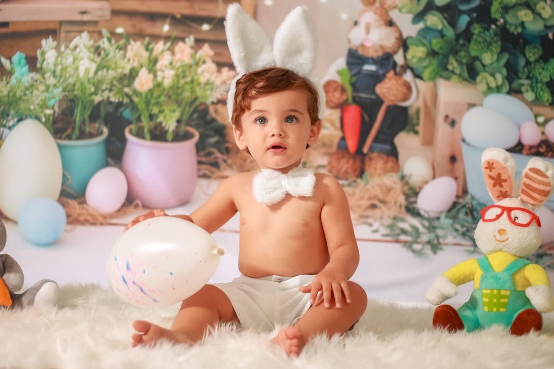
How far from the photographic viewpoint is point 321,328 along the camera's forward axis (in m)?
1.32

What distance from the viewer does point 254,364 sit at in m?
1.18

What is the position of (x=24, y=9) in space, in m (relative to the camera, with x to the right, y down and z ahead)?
(-0.93, -0.65, 2.43)

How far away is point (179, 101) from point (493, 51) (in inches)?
44.9

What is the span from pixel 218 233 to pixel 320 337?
1143mm

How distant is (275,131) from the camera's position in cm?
148

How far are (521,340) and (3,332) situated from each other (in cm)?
107

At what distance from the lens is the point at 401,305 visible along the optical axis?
1887mm

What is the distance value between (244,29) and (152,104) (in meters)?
1.02

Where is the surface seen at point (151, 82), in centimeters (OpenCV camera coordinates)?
(-46, -38, 244)

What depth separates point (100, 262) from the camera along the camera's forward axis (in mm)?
2227

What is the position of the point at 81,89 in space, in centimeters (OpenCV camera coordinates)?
(-72, -35, 243)

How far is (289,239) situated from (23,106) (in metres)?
1.38

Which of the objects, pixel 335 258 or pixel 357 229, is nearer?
pixel 335 258

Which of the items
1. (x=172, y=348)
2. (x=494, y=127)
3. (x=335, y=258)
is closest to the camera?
(x=172, y=348)

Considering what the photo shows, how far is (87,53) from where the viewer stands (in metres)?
2.44

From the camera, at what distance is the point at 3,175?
2.34 m

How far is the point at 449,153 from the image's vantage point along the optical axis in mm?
2451

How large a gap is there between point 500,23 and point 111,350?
1768 millimetres

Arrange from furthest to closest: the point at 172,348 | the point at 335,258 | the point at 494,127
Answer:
the point at 494,127 > the point at 335,258 > the point at 172,348

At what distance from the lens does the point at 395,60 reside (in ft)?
7.93

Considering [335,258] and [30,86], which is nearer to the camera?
[335,258]

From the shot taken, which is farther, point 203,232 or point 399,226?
point 399,226
